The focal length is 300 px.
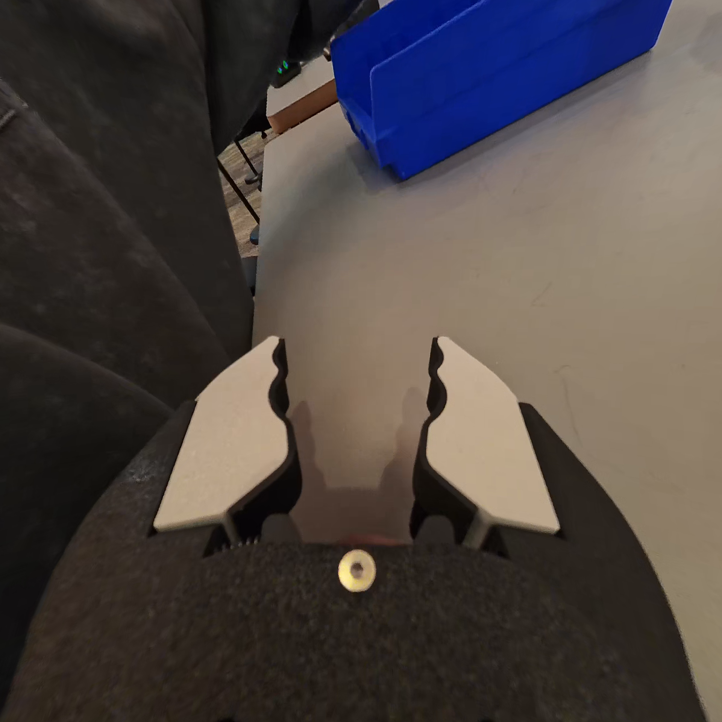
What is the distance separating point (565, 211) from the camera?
22.9 cm

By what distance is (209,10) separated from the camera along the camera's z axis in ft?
0.815

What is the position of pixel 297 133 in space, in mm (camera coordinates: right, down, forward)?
(-119, -428, 569)

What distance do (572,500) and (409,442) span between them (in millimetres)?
119

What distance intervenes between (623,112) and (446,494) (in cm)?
37.7

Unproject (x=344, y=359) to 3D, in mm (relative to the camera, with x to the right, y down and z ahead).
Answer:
(-13, -1, 234)

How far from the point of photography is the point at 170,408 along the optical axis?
0.650 feet

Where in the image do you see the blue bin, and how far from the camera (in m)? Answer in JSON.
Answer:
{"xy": [488, 78], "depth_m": 0.278}

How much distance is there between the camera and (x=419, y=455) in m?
0.074

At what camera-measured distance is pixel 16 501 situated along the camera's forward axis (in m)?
0.130

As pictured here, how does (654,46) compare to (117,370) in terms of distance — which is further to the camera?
(654,46)

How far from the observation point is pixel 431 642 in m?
0.042

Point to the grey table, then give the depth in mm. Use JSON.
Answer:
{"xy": [507, 293], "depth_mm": 210}

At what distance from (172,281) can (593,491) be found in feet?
0.801

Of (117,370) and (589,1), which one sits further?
(589,1)

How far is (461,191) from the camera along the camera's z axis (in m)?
0.290

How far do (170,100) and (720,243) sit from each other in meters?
0.369

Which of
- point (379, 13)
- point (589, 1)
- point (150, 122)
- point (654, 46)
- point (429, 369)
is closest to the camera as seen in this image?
point (429, 369)

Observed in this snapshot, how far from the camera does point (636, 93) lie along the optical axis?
10.62 inches
